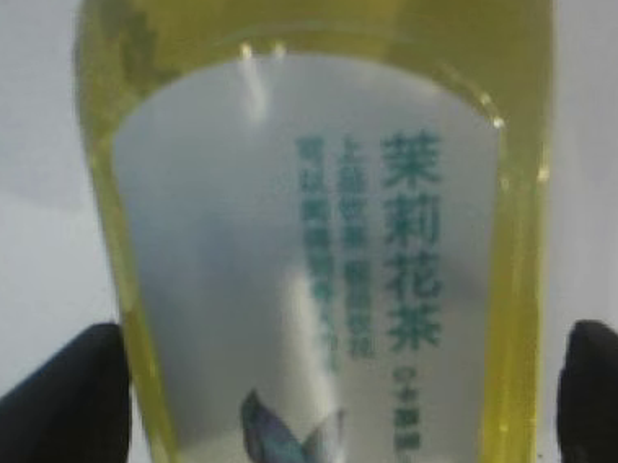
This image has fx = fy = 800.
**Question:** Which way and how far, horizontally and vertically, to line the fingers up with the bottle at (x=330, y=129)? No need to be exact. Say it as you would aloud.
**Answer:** left: zero centimetres and up: five centimetres

